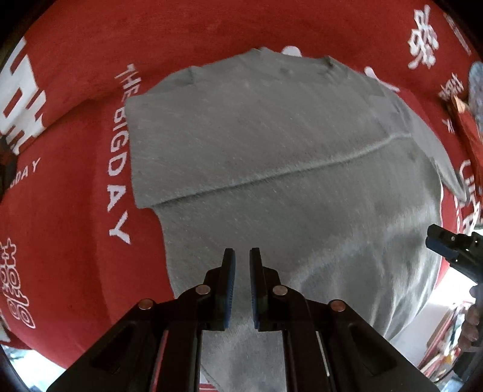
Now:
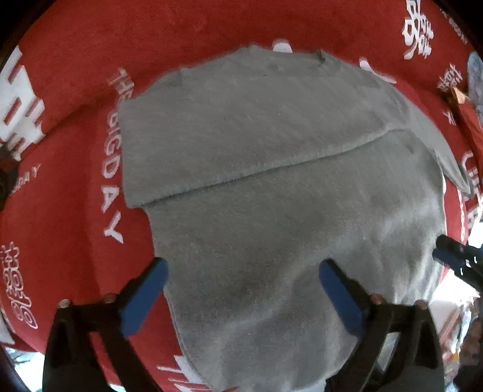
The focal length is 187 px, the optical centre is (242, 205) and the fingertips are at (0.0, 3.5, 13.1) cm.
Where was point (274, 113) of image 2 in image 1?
[287, 119]
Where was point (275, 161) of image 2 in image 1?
[288, 167]
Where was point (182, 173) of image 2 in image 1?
[196, 176]
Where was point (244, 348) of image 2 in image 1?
[252, 350]
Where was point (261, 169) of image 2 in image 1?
[275, 174]
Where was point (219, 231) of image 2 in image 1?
[233, 235]
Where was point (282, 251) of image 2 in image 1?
[293, 256]
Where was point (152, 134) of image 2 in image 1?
[165, 135]
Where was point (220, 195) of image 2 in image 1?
[234, 199]
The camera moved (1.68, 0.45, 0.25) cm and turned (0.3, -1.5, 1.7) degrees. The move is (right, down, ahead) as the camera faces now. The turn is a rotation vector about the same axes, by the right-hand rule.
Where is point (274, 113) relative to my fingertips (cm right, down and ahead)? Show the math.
Match in image 1: (287, 119)
Lens distortion: large, but it has little effect on this depth
With the camera's turn undone = (287, 119) rotated by (-0.3, 1.5, -1.7) degrees = (290, 118)
Shift in x = 290 - 274 = 16 px
Pixels from centre = 290 - 242 = 48 px
Depth = (focal length · move right - pixels from centre · move ahead) / shift = (187 · 1.68 - 48 · 0.25) / 16 = (314.16 - 12) / 16 = 302.16 / 16 = 18.9 cm
Right of the camera ≈ 3.6 cm
Down from the camera ≈ -10.3 cm
From the fingertips = (right, down, depth) - fingertips = (3.6, -10.3, 18.9) - (0.0, 3.5, 13.1) = (3.6, -13.8, 5.8) cm
Would the fingertips close on that exact spot? no
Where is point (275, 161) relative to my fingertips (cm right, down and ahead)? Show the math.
Match in image 1: (288, 167)
Lens distortion: small
With the camera's turn undone = (288, 167) rotated by (-0.3, 1.5, -1.7) degrees = (292, 166)
Shift in x = 292 - 275 = 17 px
Pixels from centre = 292 - 242 = 50 px
Depth = (focal length · move right - pixels from centre · move ahead) / shift = (187 · 1.68 - 50 · 0.25) / 17 = (314.16 - 12.5) / 17 = 301.66 / 17 = 17.7 cm
Right of the camera ≈ 3.3 cm
Down from the camera ≈ -4.3 cm
From the fingertips = (right, down, depth) - fingertips = (3.3, -4.3, 17.7) - (0.0, 3.5, 13.1) = (3.3, -7.8, 4.6) cm
Would the fingertips close on that exact spot? no
